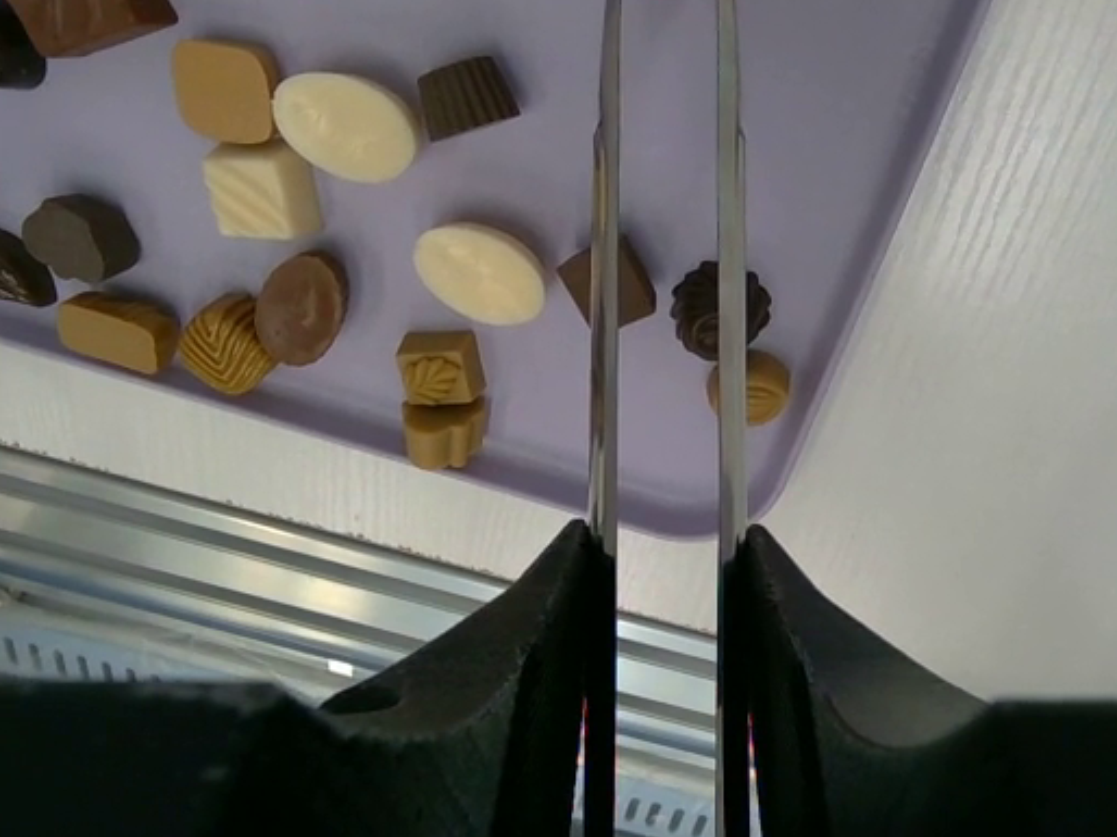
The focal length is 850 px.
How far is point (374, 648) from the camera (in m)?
0.352
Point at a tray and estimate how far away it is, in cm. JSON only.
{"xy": [857, 5], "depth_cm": 21.1}
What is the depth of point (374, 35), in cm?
22.7
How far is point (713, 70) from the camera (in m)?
0.222
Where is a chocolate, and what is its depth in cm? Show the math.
Position in the image: (79, 233)
Endpoints: (53, 268), (114, 207)
Span in pixels = sqrt((114 - 53)^2 + (268 - 207)^2) = 86 px
Physical span ≈ 2.6 cm
Depth = focal length * physical span / span in pixels = 850 * 2.6 / 86 = 25.7 cm
